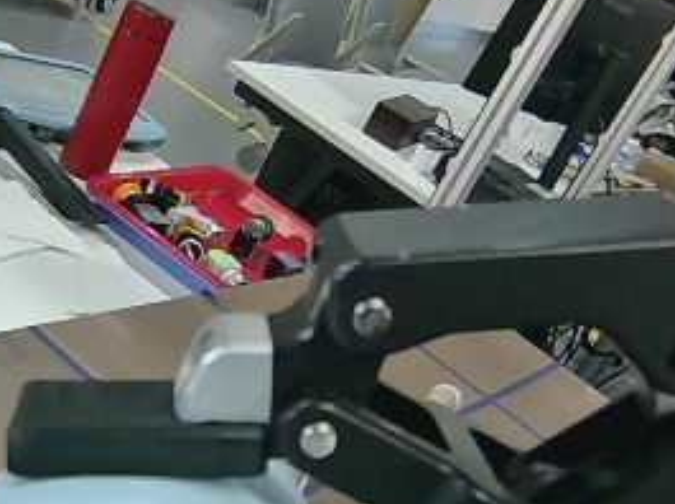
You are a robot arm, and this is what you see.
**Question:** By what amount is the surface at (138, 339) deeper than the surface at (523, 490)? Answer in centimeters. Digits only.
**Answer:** 81

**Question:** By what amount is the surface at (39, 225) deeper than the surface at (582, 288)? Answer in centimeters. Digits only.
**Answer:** 109

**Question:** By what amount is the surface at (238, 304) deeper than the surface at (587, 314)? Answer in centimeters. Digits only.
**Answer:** 98

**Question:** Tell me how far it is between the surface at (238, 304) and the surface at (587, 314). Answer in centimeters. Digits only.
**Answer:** 99

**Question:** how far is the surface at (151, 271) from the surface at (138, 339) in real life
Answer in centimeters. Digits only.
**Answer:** 30

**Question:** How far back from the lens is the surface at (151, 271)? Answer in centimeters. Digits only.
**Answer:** 129

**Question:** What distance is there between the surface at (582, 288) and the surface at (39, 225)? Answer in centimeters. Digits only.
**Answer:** 115

